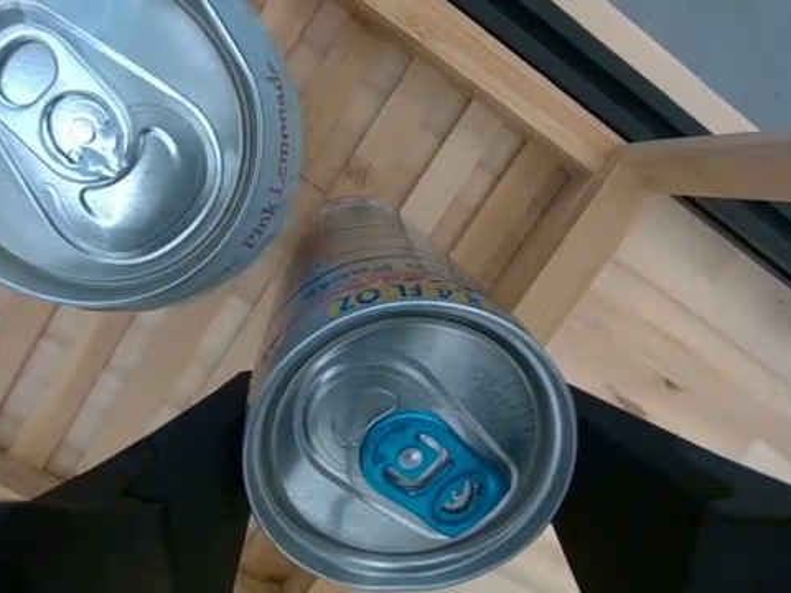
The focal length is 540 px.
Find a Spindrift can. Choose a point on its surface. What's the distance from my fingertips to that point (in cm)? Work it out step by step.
Where the fingertips would meet: pixel (399, 392), depth ≈ 10.9 cm
Spindrift can: pixel (409, 452), depth ≈ 8.0 cm
Forward = object depth − fingertip depth = 8.0 − 10.9 = -2.9 cm
Right of the fingertips ≈ -0.1 cm
Down from the fingertips ≈ 0.4 cm
Distance = √(forward² + right² + down²) = √((-2.9)² + (-0.1)² + 0.4²) = 2.9 cm
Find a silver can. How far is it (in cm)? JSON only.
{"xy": [94, 129], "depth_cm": 8.1}
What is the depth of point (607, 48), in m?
0.197
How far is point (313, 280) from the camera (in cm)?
10.4
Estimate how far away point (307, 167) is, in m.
0.207
